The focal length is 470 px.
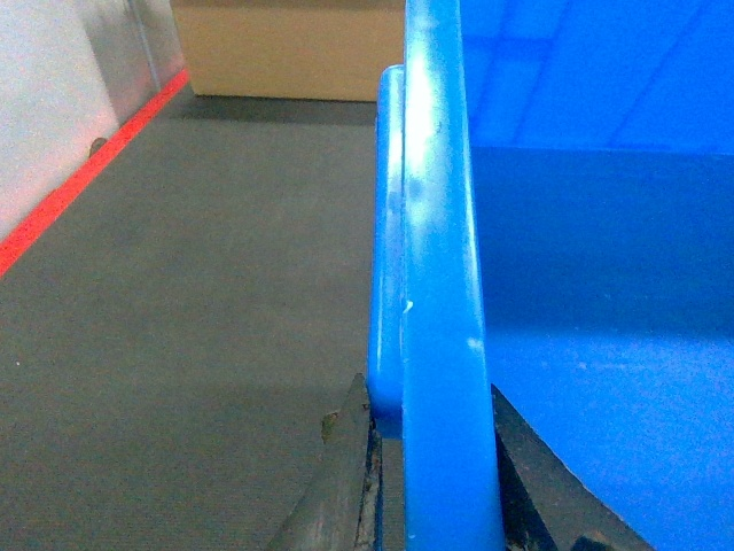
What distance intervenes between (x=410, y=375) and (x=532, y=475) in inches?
0.95

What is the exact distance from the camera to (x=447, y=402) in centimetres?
7.7

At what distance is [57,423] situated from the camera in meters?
0.40

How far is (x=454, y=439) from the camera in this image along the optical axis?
7.4 cm

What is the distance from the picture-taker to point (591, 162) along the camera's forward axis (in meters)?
0.30

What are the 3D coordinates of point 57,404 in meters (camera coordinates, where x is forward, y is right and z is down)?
(0.414, -0.288, 0.107)

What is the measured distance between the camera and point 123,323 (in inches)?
19.58

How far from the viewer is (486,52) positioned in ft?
0.80

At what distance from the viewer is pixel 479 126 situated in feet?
0.94

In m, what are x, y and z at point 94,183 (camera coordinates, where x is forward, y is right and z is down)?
(0.744, -0.458, -0.166)

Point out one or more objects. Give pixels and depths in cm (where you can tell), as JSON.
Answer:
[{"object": "bright red strip", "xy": [80, 189], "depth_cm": 73.0}, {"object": "large brown cardboard carton", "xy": [288, 47]}]

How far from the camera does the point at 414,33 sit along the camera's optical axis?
127 millimetres

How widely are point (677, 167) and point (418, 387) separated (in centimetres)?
31.4

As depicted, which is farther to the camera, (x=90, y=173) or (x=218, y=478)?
(x=90, y=173)

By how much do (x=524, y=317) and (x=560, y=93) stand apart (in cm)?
13.2

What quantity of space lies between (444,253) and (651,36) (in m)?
0.23

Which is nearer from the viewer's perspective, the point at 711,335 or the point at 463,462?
the point at 463,462

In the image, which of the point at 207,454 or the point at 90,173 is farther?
the point at 90,173
